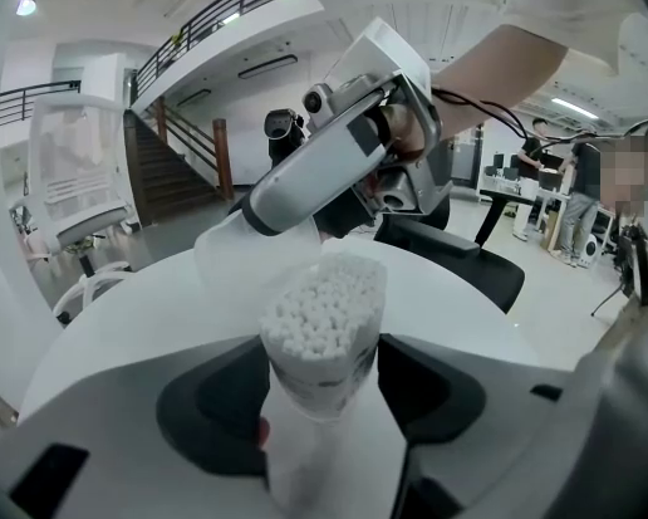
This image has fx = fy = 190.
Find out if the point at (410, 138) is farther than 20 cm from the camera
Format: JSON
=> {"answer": false}
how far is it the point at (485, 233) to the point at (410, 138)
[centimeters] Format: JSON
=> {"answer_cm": 88.2}
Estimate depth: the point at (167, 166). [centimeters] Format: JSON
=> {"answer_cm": 238.6}
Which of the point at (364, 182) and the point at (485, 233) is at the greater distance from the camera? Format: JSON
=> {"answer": "point at (485, 233)"}
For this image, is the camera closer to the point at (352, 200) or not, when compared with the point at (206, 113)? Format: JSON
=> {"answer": true}
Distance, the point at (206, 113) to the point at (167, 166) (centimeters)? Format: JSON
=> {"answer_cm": 173.9}
